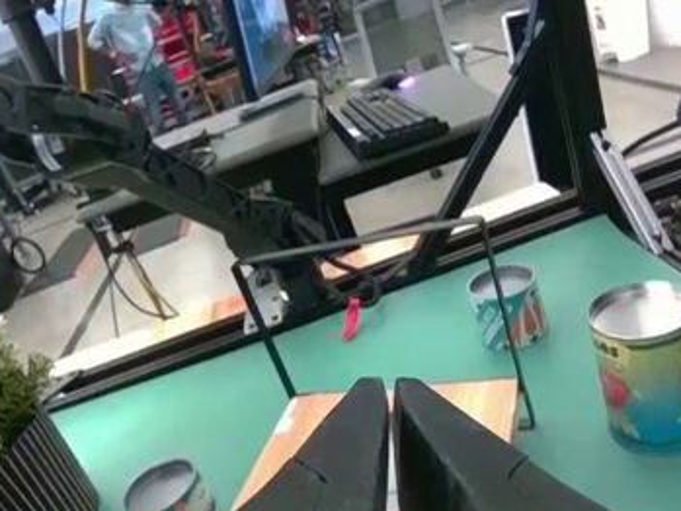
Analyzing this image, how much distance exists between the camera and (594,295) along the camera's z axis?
60.8 cm

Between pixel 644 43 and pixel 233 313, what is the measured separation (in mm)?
4322

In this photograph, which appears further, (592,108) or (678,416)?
(592,108)

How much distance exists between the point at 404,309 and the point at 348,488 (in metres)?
0.646

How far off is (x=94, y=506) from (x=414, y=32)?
3.587 meters

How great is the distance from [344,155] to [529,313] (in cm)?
64.9

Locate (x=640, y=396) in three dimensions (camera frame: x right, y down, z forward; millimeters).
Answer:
(194, 92, 404)

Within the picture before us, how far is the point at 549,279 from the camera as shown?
660mm

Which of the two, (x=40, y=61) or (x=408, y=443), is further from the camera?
(x=40, y=61)

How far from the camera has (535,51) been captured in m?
0.681

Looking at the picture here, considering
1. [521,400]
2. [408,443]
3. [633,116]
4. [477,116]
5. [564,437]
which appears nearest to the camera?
[408,443]

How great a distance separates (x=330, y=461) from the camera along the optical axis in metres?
0.072

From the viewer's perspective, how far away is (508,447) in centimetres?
7.7

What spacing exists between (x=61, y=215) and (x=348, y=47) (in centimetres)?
278.6

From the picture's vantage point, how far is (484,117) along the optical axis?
103.3 centimetres

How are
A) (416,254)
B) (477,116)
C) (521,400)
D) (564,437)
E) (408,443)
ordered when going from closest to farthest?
(408,443)
(564,437)
(521,400)
(416,254)
(477,116)

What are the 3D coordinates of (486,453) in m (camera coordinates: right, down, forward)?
(0.018, 0.024, 0.075)

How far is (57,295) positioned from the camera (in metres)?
4.066

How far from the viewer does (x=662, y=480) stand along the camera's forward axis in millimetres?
399

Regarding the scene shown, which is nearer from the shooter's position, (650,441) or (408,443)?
(408,443)

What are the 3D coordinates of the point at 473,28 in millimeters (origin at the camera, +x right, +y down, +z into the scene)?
(889, -1519, 4342)

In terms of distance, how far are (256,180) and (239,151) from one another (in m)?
0.060

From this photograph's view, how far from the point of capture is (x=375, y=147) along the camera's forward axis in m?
1.070
